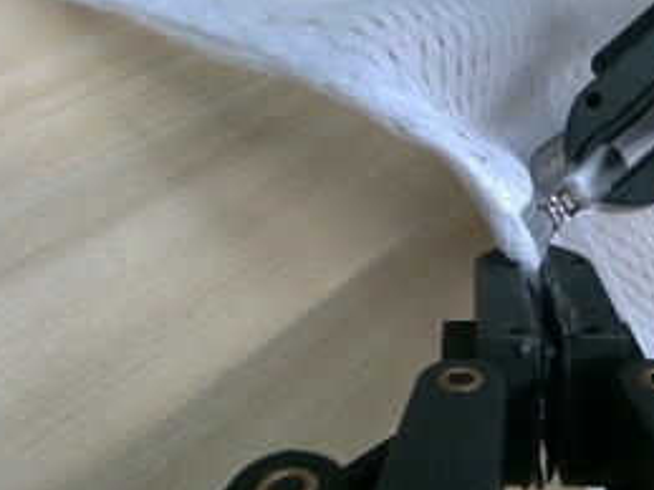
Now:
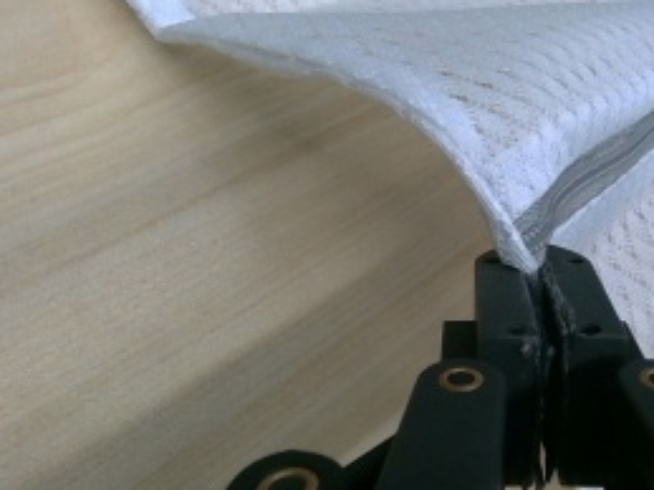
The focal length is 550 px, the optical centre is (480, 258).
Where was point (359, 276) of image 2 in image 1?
[210, 364]
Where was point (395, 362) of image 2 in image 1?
hidden
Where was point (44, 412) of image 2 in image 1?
out of view
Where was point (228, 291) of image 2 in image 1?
[19, 411]
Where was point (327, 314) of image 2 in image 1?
[164, 421]
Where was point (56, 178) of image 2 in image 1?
out of view
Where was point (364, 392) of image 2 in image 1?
out of view
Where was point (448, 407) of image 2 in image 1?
on the gripper
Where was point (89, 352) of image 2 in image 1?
out of view
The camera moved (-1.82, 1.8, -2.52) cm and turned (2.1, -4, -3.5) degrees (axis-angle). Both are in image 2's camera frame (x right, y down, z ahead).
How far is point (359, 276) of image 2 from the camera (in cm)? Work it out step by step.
Same point in image 1: (210, 364)
Lens distortion: small
Without the rotation = (210, 364) rotated by (-2.1, 4, 3.5) degrees = (248, 366)
Disparity in x = 248 - 359 = -111 px
Pixels from centre = 248 - 480 = -232 px
Depth = (focal length * move right - pixels from centre * move ahead) / disparity = (550 * (-1.82) - (-232) * (-2.52)) / (-111) = (-1001 - 584.64) / (-111) = -1585.64 / (-111) = 14.3 cm
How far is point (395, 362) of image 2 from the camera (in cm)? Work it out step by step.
Same point in image 1: hidden, so can't triangulate
Estimated depth ~ 13.5 cm
